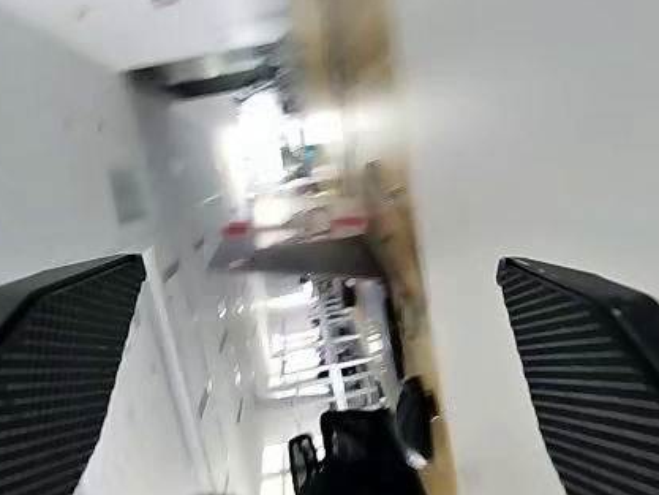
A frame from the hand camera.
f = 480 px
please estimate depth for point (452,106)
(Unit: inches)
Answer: 11.7 in from the camera.
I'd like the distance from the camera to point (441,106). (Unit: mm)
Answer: I'd say 315 mm.
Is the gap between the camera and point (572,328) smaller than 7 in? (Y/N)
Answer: Y
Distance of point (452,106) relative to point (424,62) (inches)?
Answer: I'd say 2.2 in.
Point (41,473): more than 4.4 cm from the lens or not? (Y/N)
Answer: Y
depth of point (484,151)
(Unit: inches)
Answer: The camera is 10.4 in from point (484,151).
